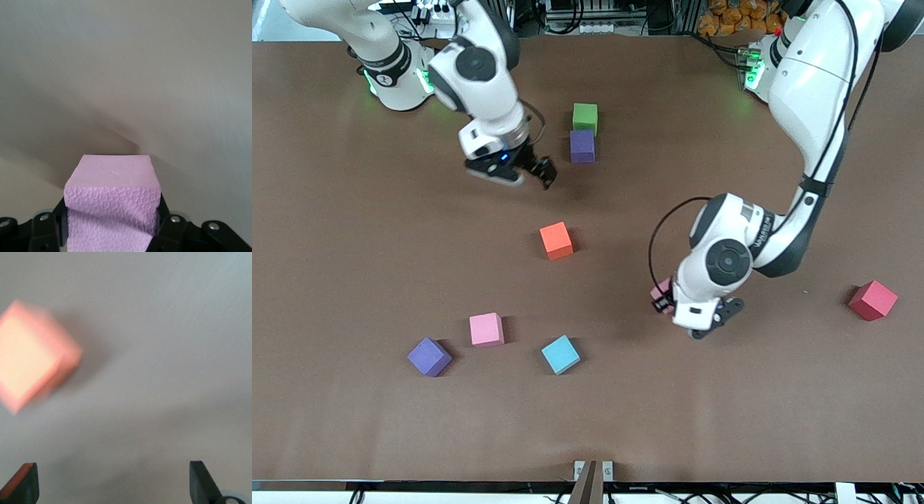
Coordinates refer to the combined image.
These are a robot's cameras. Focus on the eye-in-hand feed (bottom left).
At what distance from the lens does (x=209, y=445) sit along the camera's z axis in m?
0.261

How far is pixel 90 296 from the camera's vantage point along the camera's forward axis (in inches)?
10.26

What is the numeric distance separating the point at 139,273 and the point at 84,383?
12.6 cm

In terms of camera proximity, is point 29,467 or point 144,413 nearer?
point 29,467

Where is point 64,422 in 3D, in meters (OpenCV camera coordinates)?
(-0.067, 0.048, 0.283)

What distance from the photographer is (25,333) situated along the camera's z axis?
0.199m

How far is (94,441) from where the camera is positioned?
0.280 meters

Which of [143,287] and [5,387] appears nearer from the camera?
[5,387]

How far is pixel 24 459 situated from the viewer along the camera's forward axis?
0.296 m

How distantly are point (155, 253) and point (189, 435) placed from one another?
0.184 metres

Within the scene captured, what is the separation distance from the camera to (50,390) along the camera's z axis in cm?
27.5

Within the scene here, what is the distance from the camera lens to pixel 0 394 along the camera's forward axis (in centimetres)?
29.0

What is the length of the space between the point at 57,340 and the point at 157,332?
10.5 cm

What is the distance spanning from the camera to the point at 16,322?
199mm

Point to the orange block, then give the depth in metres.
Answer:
[25,357], 0.202 metres

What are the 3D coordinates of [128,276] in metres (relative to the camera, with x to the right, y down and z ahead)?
(0.003, -0.101, 0.252)

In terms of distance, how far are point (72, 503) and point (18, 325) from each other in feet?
0.678

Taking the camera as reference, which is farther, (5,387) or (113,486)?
(113,486)
